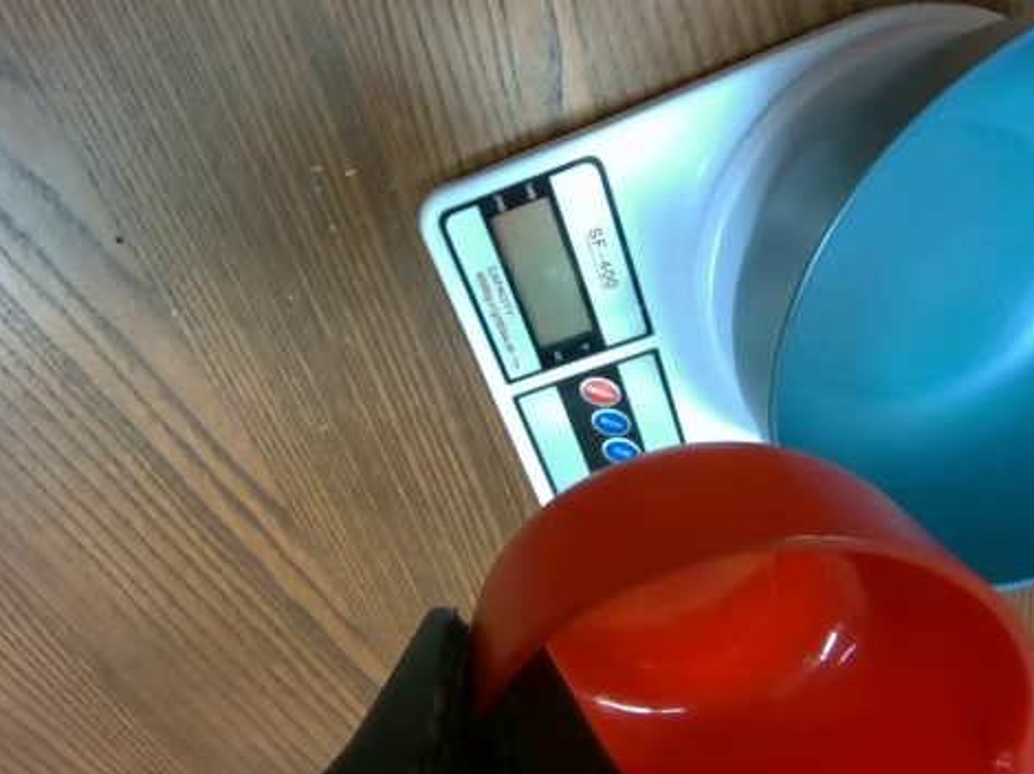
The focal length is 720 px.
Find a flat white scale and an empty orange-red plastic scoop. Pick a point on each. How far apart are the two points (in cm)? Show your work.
Flat white scale: pixel (540, 278), depth ≈ 24.5 cm
Empty orange-red plastic scoop: pixel (775, 638), depth ≈ 11.3 cm
Difference in the image plane ≈ 8.4 cm
Depth difference = 24.5 − 11.3 = 13.2 cm
Straight-line distance = √(difference in the image plane² + depth difference²) = √(8.4² + 13.2²) = 15.6 cm
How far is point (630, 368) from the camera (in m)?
0.262
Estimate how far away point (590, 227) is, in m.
0.236
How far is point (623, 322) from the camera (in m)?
0.253
